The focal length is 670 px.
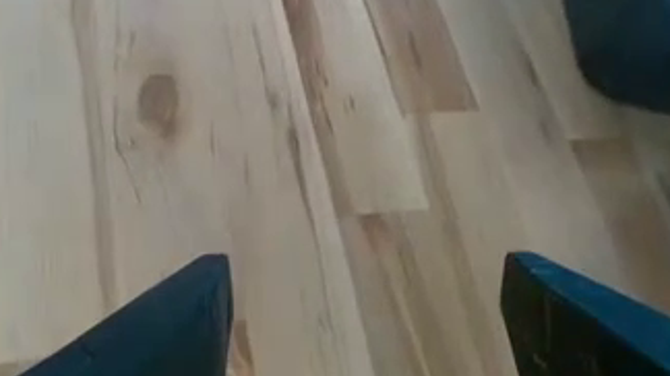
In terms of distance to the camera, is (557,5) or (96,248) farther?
(557,5)

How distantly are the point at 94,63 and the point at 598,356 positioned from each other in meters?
0.247

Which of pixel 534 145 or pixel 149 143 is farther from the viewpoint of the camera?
pixel 534 145

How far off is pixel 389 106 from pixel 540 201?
0.081 metres

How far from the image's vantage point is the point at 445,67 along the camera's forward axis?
1.099 ft

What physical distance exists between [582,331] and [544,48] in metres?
0.310

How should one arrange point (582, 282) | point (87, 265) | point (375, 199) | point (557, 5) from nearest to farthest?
point (582, 282) → point (87, 265) → point (375, 199) → point (557, 5)

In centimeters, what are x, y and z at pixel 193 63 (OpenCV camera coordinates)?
(-6.2, -5.5, 29.1)

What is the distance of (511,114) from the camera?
13.08 inches

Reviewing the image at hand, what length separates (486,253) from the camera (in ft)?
0.944

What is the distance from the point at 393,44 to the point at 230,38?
0.082m

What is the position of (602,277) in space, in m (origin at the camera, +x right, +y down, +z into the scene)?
(0.117, 0.039, 0.299)

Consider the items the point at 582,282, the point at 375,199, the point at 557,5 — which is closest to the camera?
the point at 582,282

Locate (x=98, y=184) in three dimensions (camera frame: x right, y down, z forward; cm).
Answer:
(-8.9, -0.1, 24.9)

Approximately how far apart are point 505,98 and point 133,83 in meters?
0.180

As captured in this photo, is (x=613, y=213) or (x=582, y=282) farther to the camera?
(x=613, y=213)

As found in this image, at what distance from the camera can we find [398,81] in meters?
0.321

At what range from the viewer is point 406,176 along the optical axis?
11.60 inches

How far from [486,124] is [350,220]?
94 millimetres

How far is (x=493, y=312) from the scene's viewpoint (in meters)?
0.275

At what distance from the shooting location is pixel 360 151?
293 millimetres

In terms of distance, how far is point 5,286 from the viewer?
22.2cm

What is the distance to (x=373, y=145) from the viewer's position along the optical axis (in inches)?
11.71
